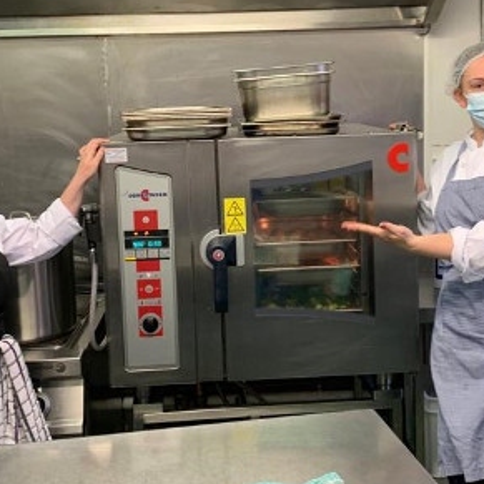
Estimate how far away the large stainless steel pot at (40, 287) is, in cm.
240.6
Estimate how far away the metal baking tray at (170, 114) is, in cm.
240.6
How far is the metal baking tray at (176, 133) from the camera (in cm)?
239.5
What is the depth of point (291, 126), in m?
2.410
